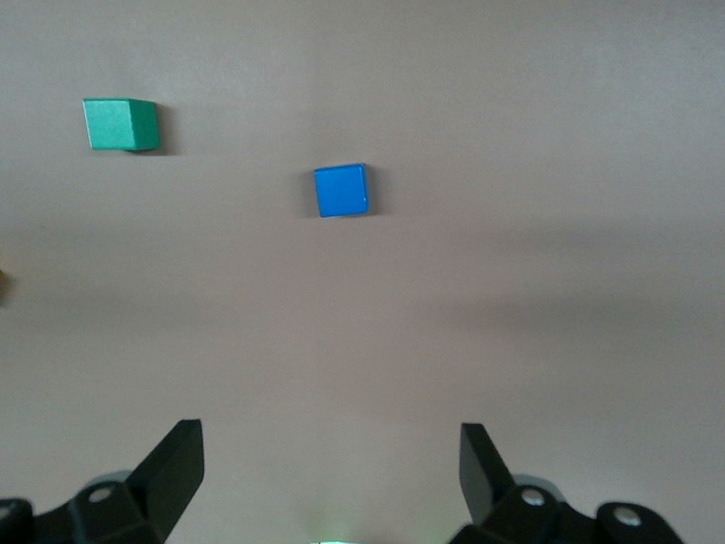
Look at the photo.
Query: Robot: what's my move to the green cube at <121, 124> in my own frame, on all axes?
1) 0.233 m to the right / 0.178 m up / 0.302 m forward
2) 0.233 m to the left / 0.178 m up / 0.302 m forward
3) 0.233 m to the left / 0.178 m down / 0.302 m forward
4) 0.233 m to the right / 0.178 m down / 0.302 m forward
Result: 2
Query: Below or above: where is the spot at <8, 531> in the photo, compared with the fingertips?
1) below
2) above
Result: 1
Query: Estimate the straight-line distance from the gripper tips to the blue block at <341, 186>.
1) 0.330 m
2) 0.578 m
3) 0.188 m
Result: 1
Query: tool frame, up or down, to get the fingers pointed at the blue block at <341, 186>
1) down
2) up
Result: 2
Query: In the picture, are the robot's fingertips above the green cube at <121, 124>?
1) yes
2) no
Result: 2
